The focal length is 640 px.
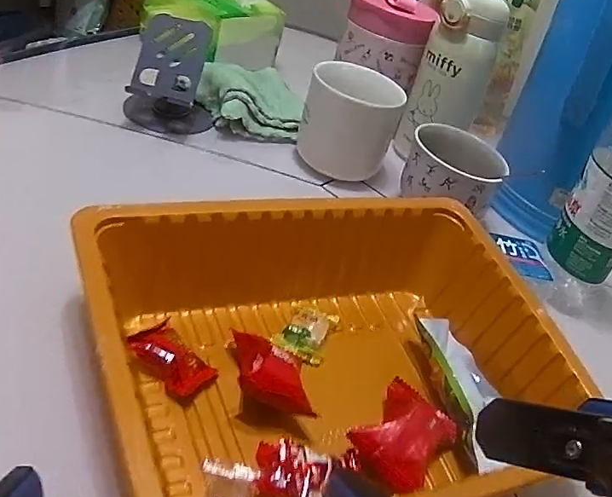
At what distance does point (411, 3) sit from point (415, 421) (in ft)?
1.36

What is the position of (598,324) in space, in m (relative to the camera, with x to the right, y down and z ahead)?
(0.264, 0.059, 0.523)

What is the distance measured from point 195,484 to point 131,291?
125 mm

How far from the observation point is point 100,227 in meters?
0.34

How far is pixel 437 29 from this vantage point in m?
0.56

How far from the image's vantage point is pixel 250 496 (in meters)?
0.29

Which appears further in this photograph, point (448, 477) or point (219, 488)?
point (448, 477)

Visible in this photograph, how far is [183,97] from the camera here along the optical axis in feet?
1.76

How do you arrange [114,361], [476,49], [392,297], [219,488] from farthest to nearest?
1. [476,49]
2. [392,297]
3. [219,488]
4. [114,361]

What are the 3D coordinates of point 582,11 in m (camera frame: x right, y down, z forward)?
(0.246, -0.208, 0.491)

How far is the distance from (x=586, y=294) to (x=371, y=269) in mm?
207

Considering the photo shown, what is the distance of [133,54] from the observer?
0.68m

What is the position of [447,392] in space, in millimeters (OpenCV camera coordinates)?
(88, 85, 375)

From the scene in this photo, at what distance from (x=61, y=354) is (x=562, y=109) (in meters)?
0.44

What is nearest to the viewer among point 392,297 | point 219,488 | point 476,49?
point 219,488

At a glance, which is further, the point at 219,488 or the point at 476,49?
the point at 476,49

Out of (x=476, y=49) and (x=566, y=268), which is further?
(x=476, y=49)

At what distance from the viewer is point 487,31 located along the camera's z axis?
0.54 m

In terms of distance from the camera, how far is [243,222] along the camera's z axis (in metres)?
0.38

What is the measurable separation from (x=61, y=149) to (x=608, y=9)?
0.46 metres

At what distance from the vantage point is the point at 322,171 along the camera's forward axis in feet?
1.83

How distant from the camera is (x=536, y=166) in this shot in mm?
570

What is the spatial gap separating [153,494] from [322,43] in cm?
74.1
